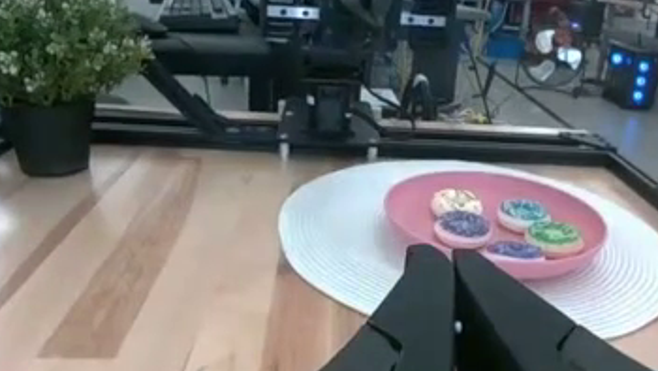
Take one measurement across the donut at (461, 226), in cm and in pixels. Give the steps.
True span ≈ 4.9 cm
Edges: (435, 229), (489, 229)
Apparent span = 489 - 435 = 54 px
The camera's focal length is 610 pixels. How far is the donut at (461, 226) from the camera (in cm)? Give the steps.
Distance from the camera = focal length × true span / apparent span = 610 × 4.9 / 54 = 55.4 cm
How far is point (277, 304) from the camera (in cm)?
43.7
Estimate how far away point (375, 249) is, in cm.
52.2
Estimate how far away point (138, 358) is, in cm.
36.7
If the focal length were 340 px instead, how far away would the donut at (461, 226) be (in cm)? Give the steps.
Distance from the camera = focal length × true span / apparent span = 340 × 4.9 / 54 = 30.9 cm
